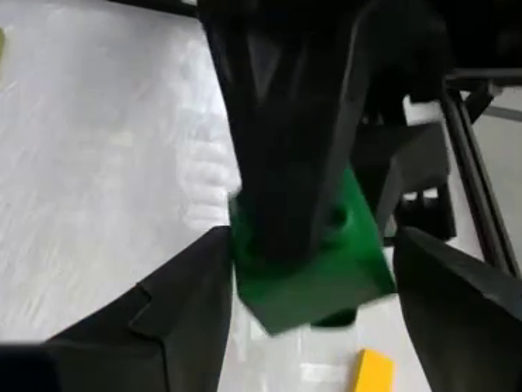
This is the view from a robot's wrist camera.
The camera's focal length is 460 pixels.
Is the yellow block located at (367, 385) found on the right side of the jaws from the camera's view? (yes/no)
Yes
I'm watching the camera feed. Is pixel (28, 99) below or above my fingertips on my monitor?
Above
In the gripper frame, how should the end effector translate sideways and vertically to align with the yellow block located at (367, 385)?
0.061 m to the right and 0.200 m down
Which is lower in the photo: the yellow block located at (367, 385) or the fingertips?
The yellow block located at (367, 385)
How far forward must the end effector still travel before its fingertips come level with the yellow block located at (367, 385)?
About 0.157 m
